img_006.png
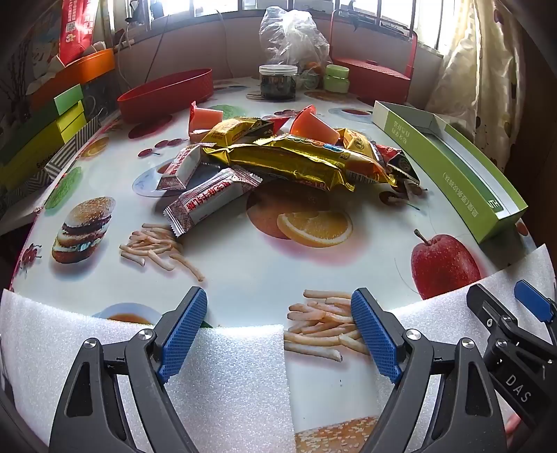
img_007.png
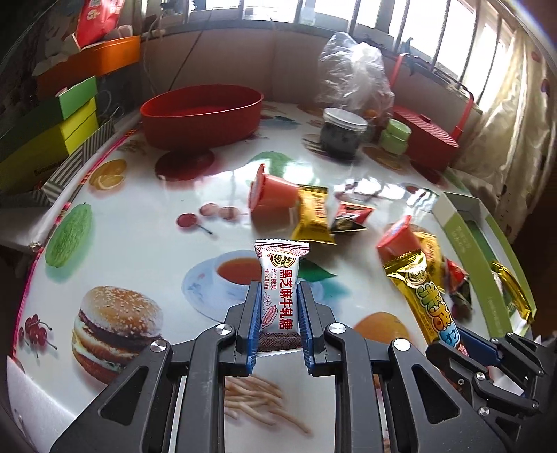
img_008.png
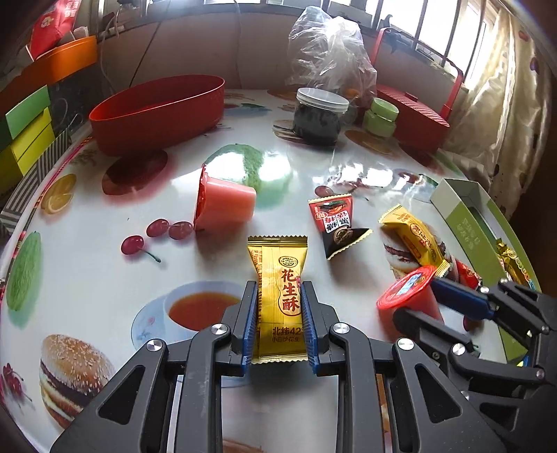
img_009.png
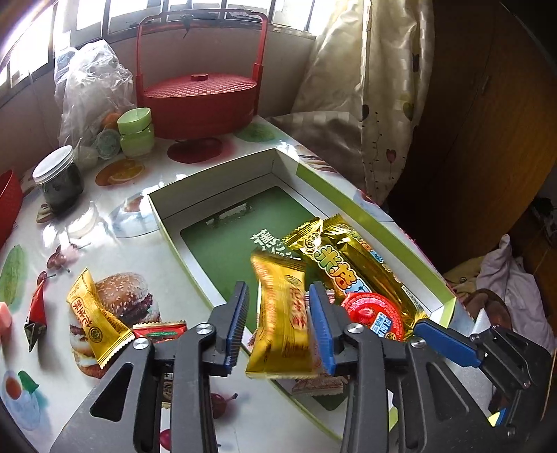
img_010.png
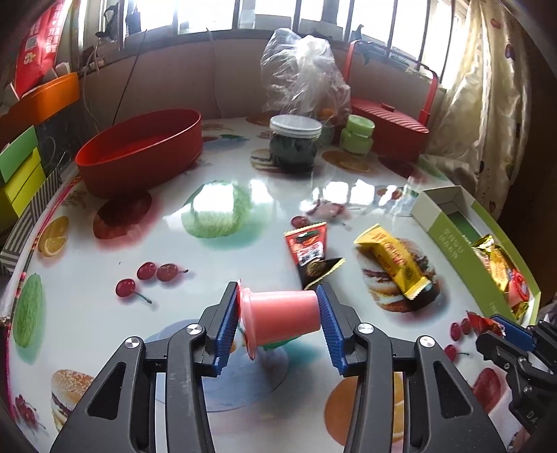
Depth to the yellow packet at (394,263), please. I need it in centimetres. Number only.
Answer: 16.6
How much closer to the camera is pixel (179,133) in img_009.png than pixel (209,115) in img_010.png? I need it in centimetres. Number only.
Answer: 15.5
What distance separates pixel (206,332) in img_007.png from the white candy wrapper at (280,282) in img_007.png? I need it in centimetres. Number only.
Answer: 5.1
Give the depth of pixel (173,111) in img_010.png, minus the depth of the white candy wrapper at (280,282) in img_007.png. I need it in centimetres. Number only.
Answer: 20.0
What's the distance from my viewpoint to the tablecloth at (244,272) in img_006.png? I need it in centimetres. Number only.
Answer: 13.0
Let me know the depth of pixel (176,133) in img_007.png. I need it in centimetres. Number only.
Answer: 24.7
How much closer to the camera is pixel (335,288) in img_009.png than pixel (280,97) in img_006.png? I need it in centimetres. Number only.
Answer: 17.6
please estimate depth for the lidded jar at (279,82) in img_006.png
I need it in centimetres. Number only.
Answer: 30.9
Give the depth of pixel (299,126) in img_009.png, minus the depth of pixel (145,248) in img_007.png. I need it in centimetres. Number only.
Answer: 35.1
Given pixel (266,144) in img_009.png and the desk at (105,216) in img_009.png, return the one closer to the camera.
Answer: desk at (105,216) in img_009.png
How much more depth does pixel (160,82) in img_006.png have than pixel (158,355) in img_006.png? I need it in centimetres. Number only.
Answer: 31.3
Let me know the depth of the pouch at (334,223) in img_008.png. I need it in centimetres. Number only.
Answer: 15.4
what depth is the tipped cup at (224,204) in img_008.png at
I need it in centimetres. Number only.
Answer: 13.7
